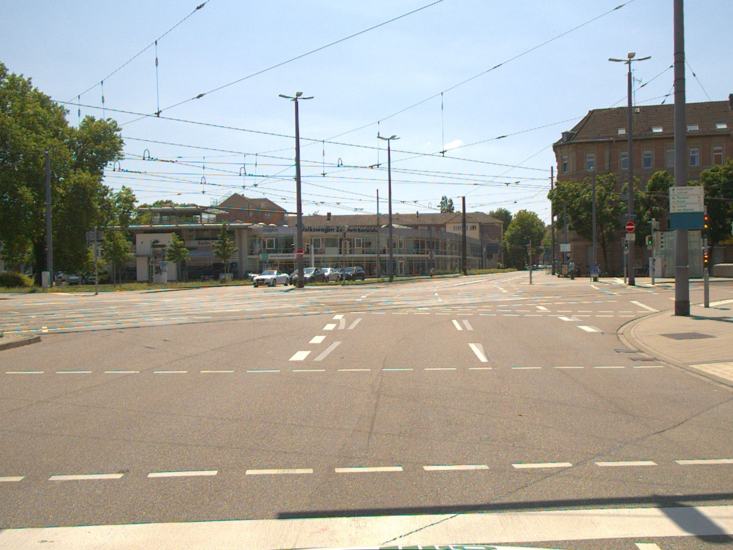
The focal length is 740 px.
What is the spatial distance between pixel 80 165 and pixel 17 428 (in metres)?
75.5

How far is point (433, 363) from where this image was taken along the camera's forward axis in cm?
1238

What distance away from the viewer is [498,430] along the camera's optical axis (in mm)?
7074

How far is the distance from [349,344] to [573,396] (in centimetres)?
692

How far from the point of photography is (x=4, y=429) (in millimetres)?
7256

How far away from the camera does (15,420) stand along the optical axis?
25.3 ft

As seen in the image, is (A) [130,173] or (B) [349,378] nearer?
(B) [349,378]

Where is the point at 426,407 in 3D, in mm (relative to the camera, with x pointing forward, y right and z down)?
(8315, 673, 1417)

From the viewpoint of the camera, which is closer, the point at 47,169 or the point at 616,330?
the point at 616,330

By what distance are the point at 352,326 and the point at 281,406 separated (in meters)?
11.0

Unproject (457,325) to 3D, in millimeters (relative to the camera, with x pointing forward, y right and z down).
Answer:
(19647, 2421, 1270)

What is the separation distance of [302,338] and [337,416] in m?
9.02

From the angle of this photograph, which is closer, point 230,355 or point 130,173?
point 230,355

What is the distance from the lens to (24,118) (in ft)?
235

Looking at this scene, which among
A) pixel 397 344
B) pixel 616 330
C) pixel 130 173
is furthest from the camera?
pixel 130 173

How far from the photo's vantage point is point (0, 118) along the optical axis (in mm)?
66046

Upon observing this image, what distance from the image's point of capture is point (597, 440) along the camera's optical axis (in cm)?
660

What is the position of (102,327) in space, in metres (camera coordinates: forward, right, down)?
(19.46, -6.81, 1.28)

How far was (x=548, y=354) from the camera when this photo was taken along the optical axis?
13.6 meters

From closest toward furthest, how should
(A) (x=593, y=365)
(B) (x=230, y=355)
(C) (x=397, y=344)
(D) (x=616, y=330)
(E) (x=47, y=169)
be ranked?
(A) (x=593, y=365)
(B) (x=230, y=355)
(C) (x=397, y=344)
(D) (x=616, y=330)
(E) (x=47, y=169)

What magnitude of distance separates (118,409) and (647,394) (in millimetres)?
6308

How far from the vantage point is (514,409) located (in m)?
8.25

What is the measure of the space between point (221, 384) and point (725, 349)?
364 inches
